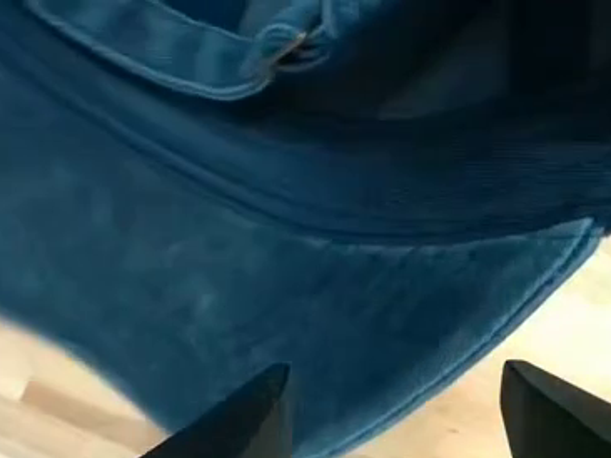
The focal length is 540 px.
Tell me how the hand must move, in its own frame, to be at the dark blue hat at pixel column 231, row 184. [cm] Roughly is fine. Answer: Left 5 cm, up 3 cm, forward 6 cm
